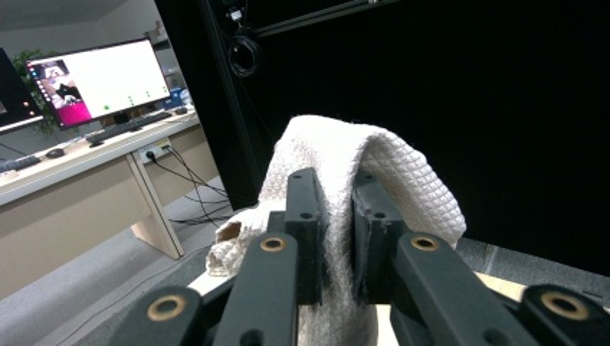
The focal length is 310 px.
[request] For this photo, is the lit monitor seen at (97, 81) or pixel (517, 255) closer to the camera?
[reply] Pixel (517, 255)
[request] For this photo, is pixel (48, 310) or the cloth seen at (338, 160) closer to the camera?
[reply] The cloth seen at (338, 160)
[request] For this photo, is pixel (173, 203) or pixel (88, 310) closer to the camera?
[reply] Pixel (88, 310)
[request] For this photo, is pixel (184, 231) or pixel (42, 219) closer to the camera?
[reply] Pixel (42, 219)
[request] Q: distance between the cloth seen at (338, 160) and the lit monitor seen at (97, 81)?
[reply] 2.03 m
